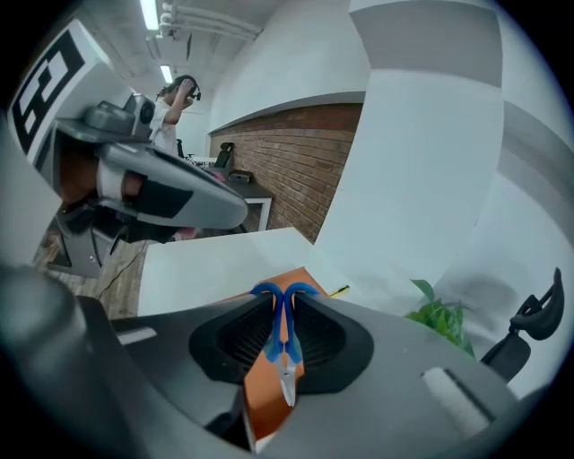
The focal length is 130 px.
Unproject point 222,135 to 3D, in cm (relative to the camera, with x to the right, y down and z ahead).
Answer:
(-148.7, -214.1, 262.5)

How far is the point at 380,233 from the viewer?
1.164ft

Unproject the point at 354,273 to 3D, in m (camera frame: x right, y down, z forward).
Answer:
(0.238, 0.162, 0.433)

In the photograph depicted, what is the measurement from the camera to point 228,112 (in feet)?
5.607

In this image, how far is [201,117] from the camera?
131.87 inches

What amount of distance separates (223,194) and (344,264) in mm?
485

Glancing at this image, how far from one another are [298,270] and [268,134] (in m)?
1.288

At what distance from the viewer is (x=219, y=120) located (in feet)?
7.385

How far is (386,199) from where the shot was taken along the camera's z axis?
33.2 centimetres

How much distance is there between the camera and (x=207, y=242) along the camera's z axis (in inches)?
17.37

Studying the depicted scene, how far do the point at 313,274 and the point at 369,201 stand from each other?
0.299m

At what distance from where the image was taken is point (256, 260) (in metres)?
0.437

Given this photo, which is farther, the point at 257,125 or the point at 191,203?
the point at 257,125

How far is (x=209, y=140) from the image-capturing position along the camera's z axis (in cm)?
390.8

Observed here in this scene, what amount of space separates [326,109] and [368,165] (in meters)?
0.555

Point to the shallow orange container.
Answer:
[266,402]
